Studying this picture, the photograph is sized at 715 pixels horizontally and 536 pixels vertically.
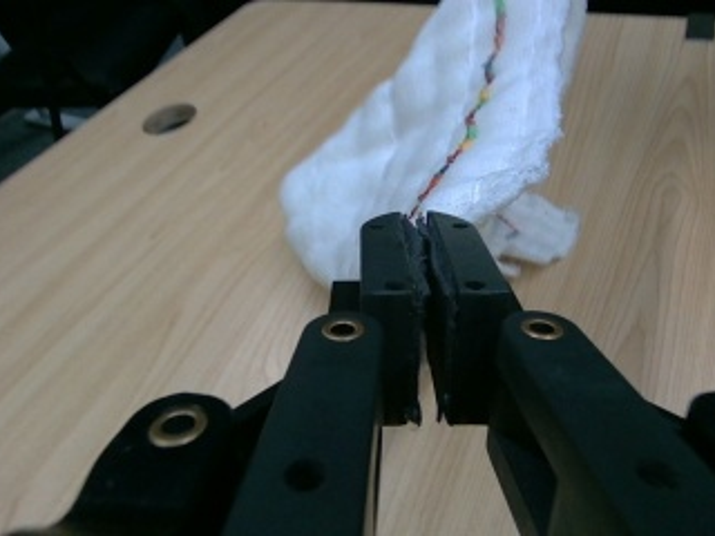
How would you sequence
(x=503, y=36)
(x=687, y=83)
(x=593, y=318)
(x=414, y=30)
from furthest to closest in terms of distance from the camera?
1. (x=414, y=30)
2. (x=687, y=83)
3. (x=593, y=318)
4. (x=503, y=36)

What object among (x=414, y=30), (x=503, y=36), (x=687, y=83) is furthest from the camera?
(x=414, y=30)

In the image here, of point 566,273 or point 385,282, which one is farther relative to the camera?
point 566,273

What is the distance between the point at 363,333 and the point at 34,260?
1.138ft

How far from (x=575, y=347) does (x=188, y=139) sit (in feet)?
1.315

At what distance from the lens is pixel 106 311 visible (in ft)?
0.972

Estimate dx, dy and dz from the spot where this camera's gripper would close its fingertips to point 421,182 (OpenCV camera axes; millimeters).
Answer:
(13, -26, 67)

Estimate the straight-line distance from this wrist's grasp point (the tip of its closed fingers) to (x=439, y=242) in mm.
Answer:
9

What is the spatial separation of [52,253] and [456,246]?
335mm

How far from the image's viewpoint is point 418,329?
0.084m

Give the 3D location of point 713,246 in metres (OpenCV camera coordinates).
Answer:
(0.191, -0.011, 0.248)

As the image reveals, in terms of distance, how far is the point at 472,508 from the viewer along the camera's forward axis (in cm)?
18.9

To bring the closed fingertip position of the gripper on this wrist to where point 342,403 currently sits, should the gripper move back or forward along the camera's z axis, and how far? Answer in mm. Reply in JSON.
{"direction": "back", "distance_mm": 46}

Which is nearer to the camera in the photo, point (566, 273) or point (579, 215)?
point (566, 273)

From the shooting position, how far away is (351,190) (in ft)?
0.786

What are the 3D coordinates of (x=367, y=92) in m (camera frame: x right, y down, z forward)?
(0.009, -0.149, 0.411)

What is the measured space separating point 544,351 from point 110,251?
12.88 inches

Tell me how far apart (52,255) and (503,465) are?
35.3cm

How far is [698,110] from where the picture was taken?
324 millimetres

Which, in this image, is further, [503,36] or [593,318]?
[593,318]

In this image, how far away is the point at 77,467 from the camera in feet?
0.763

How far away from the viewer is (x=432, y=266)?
99 millimetres

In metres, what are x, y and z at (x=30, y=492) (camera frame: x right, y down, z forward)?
(-0.150, 0.103, 0.229)

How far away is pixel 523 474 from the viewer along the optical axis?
0.072 metres

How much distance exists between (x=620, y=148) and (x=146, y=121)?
39.1cm

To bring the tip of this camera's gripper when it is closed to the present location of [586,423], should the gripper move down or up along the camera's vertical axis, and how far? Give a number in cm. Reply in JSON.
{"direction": "down", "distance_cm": 2.3}

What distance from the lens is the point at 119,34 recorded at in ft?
3.899
